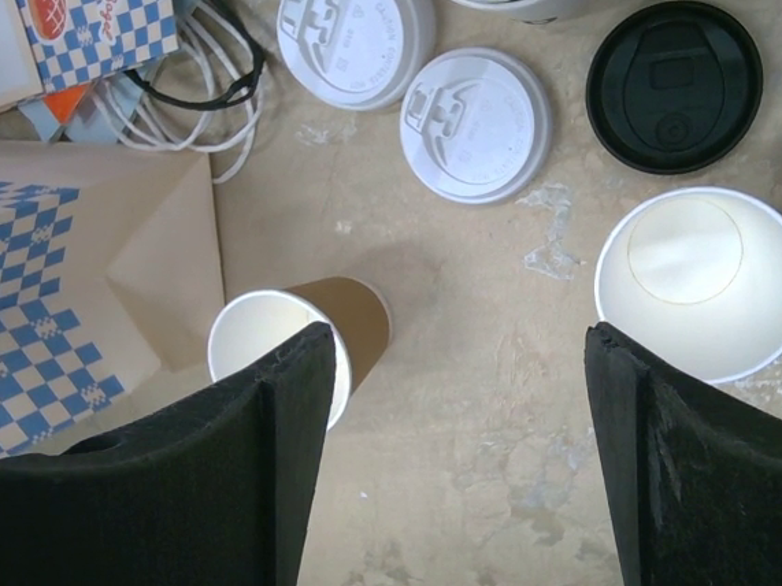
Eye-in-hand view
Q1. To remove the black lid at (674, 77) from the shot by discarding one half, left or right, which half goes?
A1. Right

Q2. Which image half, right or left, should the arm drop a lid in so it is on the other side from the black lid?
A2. Left

